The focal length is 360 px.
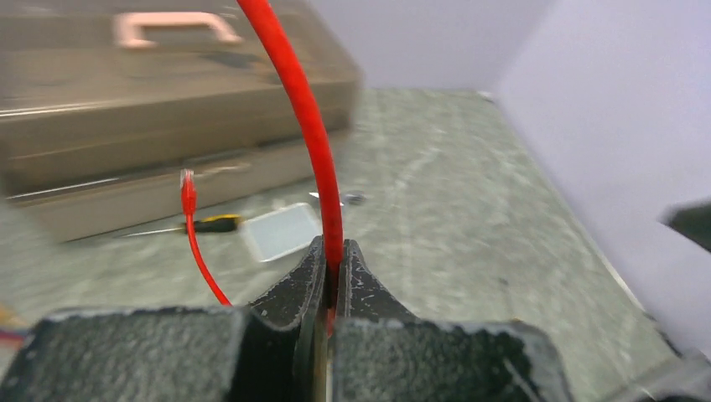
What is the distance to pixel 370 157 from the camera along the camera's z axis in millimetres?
687

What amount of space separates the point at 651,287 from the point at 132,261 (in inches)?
35.16

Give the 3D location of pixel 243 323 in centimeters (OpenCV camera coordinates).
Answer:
(-1.1, 1.2, 3.5)

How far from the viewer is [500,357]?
3.1 cm

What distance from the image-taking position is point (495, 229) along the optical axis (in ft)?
2.196

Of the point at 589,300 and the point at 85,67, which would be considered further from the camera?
the point at 589,300

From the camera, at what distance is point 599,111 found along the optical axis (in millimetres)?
731

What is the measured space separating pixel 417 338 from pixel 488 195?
0.735m

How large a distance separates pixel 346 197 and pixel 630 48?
599mm

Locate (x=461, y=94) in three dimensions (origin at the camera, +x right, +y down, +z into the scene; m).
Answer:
(0.269, -0.275, 0.908)

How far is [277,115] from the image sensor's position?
46.1 centimetres

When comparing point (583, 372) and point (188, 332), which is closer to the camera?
point (188, 332)

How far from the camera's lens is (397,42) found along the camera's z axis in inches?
29.42

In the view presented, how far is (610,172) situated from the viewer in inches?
28.65

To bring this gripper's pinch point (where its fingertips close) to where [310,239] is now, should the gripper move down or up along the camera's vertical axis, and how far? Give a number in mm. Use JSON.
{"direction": "down", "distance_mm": 34}

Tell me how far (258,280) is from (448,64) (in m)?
0.663

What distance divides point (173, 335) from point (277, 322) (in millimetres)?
38

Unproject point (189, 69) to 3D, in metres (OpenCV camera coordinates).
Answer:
(-0.178, -0.145, 0.389)

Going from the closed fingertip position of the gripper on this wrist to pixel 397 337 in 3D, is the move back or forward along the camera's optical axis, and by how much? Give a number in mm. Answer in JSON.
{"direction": "back", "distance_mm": 117}

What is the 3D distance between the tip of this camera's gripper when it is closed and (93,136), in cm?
33.7

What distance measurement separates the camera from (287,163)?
536 mm

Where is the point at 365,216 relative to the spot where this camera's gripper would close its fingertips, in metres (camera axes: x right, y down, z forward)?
(0.025, 0.004, 0.454)

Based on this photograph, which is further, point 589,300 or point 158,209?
point 589,300

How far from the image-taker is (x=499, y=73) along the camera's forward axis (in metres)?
0.936

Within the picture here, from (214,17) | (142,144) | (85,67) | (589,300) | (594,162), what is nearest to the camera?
(85,67)

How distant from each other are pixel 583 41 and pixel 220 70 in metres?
0.733

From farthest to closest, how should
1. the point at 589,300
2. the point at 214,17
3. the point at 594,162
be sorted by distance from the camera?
the point at 594,162 → the point at 589,300 → the point at 214,17
